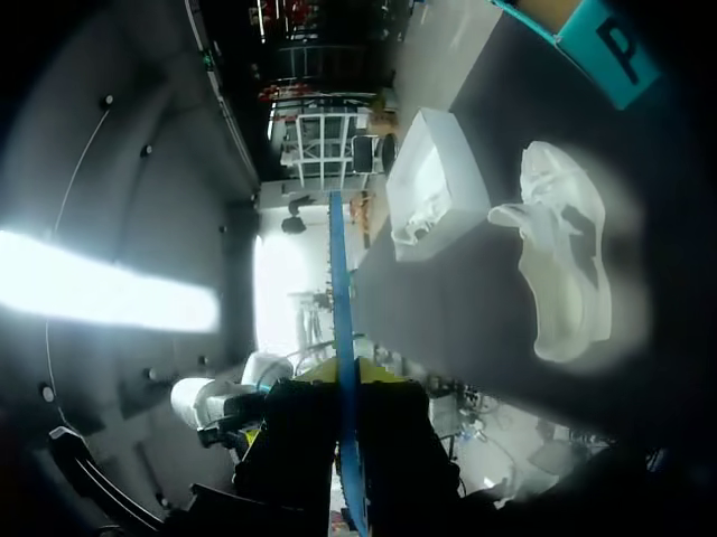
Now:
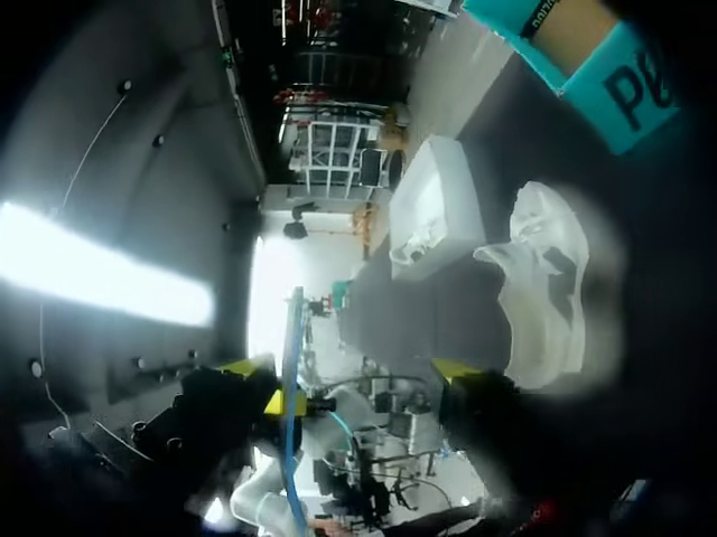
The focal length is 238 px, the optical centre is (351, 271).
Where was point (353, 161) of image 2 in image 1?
[345, 151]
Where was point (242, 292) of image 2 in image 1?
[246, 293]
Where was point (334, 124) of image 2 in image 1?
[322, 116]
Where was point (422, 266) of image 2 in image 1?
[427, 245]
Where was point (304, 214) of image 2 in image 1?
[300, 208]
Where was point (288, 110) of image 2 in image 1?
[274, 106]
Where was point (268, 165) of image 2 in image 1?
[259, 163]
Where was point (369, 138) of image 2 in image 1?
[358, 126]
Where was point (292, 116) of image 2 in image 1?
[279, 112]
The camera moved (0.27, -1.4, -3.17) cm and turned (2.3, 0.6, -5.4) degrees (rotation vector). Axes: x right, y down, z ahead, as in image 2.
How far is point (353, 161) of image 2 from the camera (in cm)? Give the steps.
Same point in image 1: (345, 151)
Lens distortion: too large to triangulate
Estimated depth: about 406.7 cm
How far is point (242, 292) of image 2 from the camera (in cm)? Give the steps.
Same point in image 1: (246, 293)
Lens distortion: too large to triangulate
Estimated depth: about 460.7 cm
